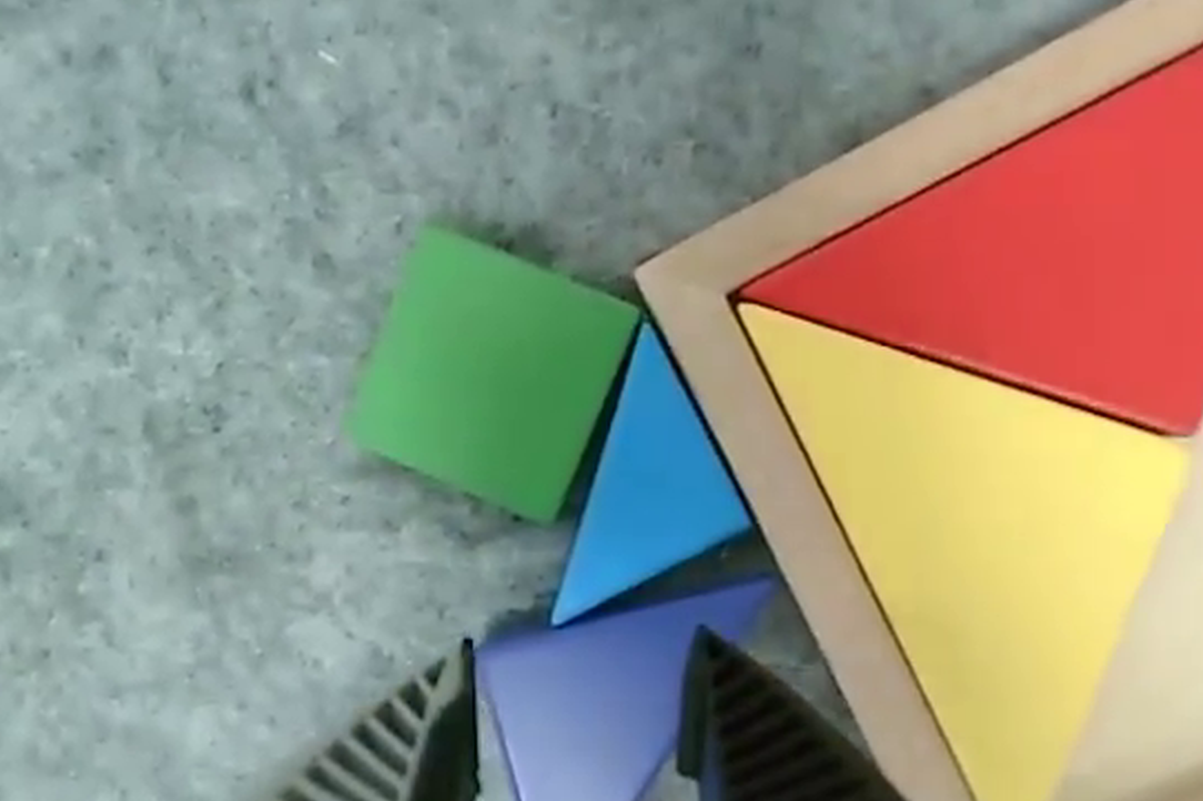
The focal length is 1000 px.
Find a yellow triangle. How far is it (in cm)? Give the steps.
Position in the image: (1004, 513)
Endpoints: (876, 592), (1175, 445)
Apparent span = sqrt((1175 - 876)**2 + (592 - 445)**2) = 333 px
Physical span ~ 4.8 cm
Depth = focal length * physical span / apparent span = 1000 * 4.8 / 333 = 14.4 cm
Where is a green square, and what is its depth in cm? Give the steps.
Position in the image: (496, 358)
Endpoints: (382, 331), (598, 419)
Apparent span = sqrt((598 - 382)**2 + (419 - 331)**2) = 233 px
Physical span ~ 3.5 cm
Depth = focal length * physical span / apparent span = 1000 * 3.5 / 233 = 15.0 cm
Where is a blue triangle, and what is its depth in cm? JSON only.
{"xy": [664, 502], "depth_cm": 15.3}
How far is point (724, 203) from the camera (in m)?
0.157
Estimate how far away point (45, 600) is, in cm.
16.9
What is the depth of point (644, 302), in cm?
15.9
